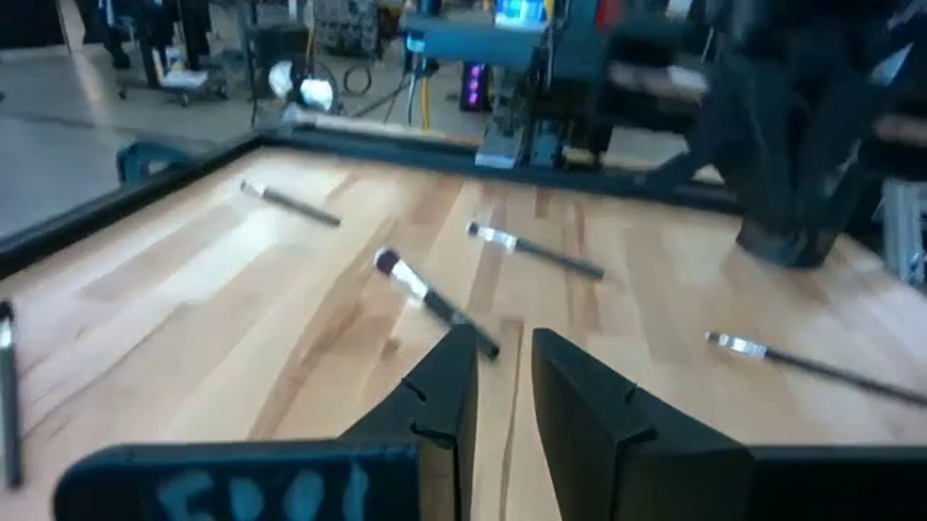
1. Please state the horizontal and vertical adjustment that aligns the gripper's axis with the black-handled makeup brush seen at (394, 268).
left by 0.070 meters, then down by 0.077 meters
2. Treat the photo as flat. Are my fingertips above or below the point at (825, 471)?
above
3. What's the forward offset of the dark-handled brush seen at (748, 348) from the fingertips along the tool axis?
0.200 meters
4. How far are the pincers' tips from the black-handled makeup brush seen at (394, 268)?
0.279 meters
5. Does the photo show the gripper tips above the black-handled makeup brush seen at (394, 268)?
no
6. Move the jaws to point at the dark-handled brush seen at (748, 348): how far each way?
right by 0.192 meters, then down by 0.116 meters
